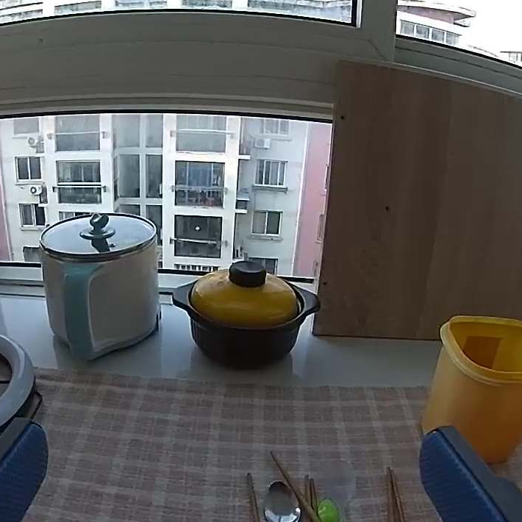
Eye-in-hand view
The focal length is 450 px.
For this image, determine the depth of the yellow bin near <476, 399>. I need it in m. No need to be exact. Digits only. 0.40
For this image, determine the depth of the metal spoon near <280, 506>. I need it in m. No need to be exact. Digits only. 0.40
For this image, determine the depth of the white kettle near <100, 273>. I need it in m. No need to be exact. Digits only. 0.55
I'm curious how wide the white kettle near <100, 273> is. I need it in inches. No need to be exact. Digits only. 6
